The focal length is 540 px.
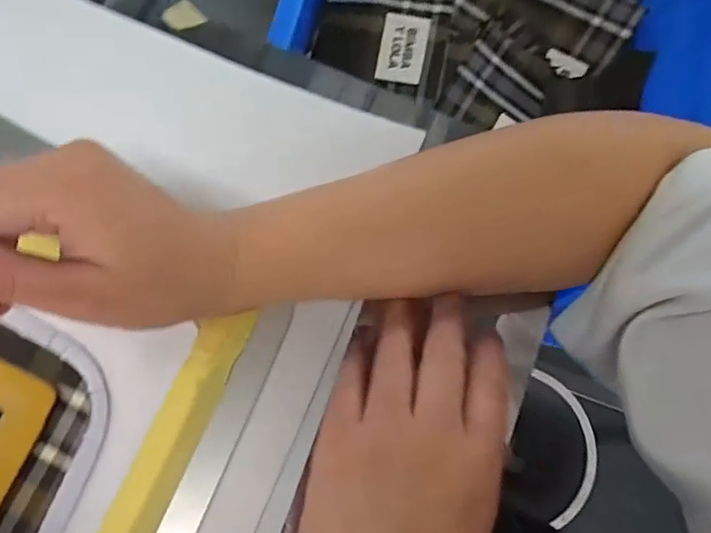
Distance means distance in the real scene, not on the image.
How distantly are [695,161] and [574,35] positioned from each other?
387mm

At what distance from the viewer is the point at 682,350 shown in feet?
0.70

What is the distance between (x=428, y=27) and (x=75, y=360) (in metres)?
0.44

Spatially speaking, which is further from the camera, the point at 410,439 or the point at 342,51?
the point at 342,51

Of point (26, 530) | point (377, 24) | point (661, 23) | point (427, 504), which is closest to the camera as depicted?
point (427, 504)

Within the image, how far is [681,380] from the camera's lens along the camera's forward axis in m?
0.21

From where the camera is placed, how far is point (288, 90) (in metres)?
0.32

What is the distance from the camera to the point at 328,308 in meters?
0.28

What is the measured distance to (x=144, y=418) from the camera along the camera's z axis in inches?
9.64

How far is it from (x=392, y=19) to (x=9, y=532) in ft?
1.67

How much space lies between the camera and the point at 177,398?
250mm

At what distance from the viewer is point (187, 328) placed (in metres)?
0.26

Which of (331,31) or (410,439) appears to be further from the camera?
(331,31)

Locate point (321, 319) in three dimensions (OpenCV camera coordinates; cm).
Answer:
(-1.9, 2.8, 27.9)

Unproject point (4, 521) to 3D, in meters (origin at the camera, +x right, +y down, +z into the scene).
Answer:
(-0.158, 0.115, 0.218)

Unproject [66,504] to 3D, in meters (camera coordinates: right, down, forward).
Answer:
(-0.132, 0.109, 0.225)

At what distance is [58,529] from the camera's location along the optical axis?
0.22 metres

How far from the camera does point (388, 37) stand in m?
0.53

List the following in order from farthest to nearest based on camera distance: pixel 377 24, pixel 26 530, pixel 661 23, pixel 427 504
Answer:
pixel 661 23 → pixel 377 24 → pixel 26 530 → pixel 427 504

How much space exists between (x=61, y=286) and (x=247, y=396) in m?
0.11

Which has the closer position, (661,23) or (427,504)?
(427,504)

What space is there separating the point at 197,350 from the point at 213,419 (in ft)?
0.11

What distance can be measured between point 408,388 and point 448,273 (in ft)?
0.22
